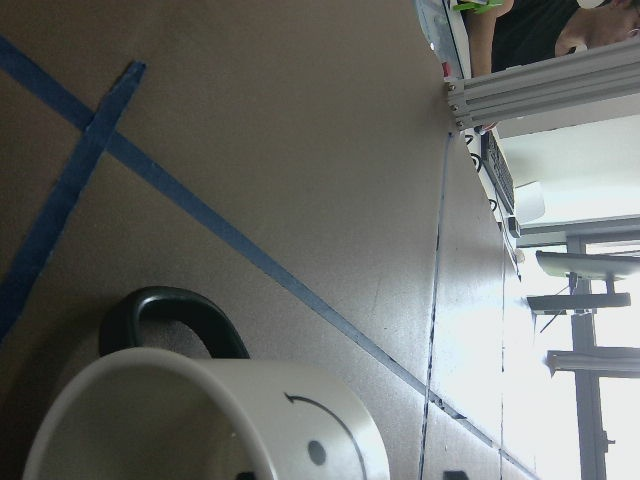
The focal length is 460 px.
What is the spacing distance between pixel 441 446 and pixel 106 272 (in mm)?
435

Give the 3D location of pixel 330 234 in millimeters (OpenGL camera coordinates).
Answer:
(7, 5, -326)

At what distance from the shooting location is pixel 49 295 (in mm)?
157

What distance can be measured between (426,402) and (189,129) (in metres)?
0.365

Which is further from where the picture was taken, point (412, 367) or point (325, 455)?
point (412, 367)

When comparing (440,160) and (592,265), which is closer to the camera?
(440,160)

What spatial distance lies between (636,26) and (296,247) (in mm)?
1630

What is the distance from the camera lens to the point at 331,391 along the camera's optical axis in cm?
16.5

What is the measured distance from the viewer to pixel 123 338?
0.159m

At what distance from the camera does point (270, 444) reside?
0.115m

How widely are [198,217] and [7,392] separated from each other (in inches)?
4.06

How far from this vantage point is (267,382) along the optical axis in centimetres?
14.0

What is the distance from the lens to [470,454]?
587 mm

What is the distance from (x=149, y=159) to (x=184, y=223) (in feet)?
0.105

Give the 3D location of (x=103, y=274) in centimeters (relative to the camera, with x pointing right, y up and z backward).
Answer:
(-8.1, -1.2, -17.4)

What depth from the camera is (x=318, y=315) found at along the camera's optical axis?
0.993ft

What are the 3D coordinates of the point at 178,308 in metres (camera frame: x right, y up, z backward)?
(-0.059, -0.028, -0.193)

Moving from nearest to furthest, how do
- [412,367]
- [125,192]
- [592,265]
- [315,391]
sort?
[315,391]
[125,192]
[412,367]
[592,265]

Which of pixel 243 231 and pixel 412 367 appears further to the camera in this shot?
pixel 412 367

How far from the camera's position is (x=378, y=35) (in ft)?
1.419

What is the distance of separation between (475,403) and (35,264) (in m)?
0.598

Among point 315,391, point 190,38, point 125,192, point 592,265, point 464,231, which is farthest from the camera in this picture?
point 592,265

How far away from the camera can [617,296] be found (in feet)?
4.024
